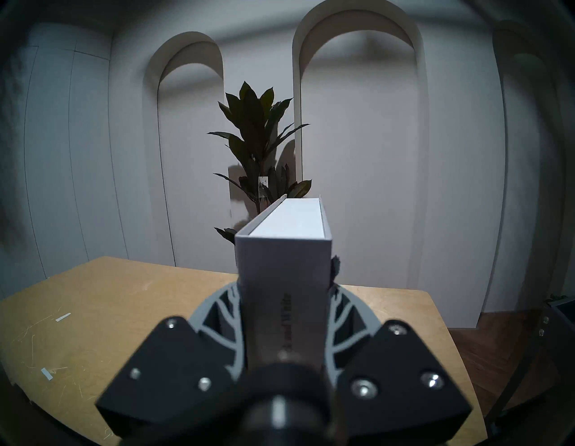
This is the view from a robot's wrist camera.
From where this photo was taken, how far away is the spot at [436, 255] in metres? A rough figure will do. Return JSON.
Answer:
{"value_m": 1.3}
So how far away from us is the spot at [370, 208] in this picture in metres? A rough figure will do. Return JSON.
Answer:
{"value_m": 1.5}
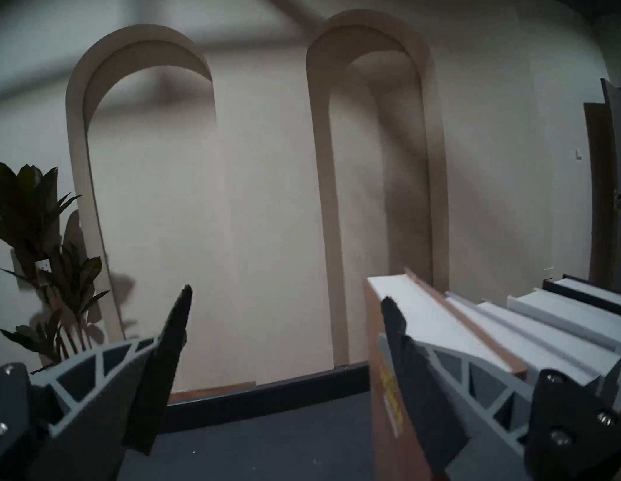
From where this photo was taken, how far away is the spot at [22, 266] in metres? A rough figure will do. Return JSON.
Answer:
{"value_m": 1.1}
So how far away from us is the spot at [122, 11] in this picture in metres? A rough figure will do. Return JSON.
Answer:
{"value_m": 1.2}
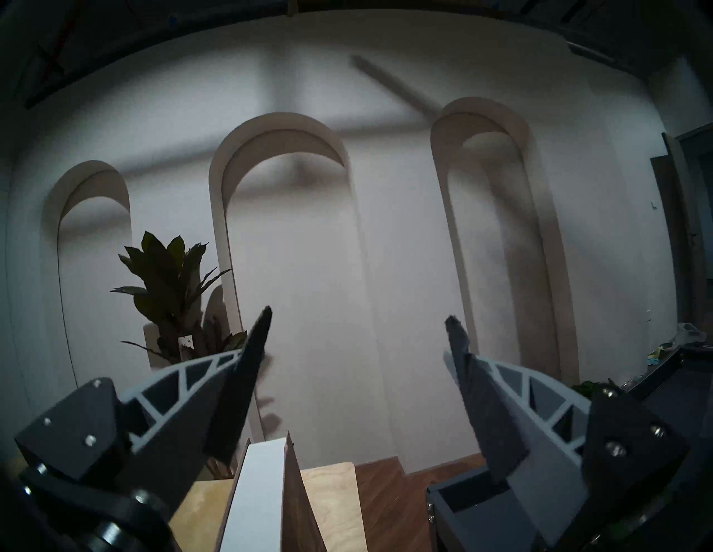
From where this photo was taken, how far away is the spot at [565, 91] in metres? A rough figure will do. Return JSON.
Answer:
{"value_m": 1.7}
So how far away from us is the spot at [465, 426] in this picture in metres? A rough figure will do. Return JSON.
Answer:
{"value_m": 1.5}
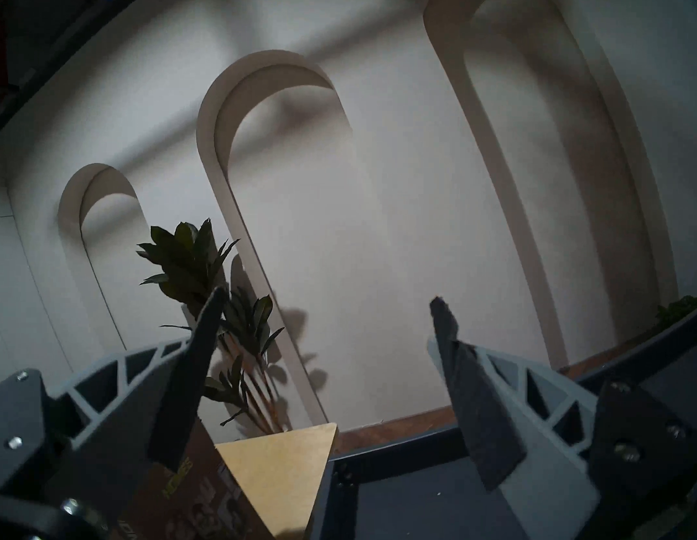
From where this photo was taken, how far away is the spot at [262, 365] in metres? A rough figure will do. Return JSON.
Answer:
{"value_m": 1.7}
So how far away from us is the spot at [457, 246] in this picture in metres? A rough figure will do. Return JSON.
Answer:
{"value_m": 1.5}
